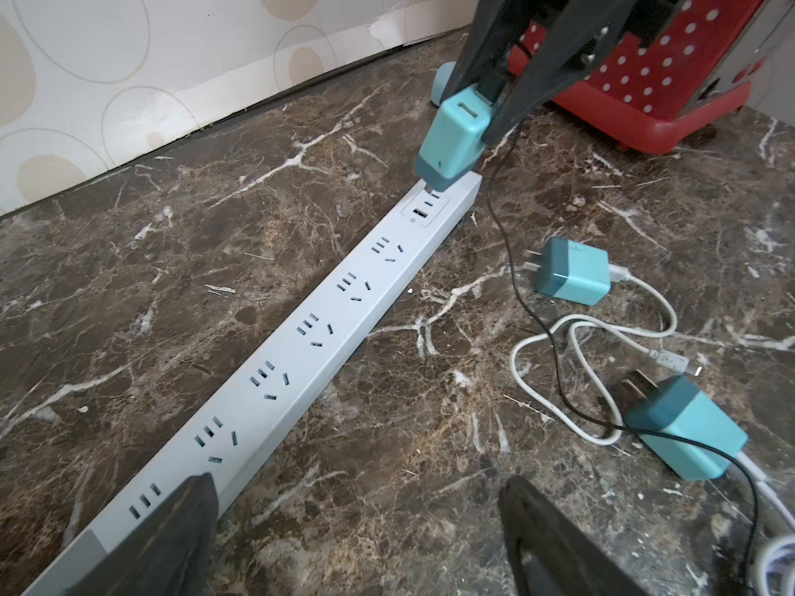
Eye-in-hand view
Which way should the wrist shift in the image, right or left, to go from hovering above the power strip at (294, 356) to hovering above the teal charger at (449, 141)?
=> right
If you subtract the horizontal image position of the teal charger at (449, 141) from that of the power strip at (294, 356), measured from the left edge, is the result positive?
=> no
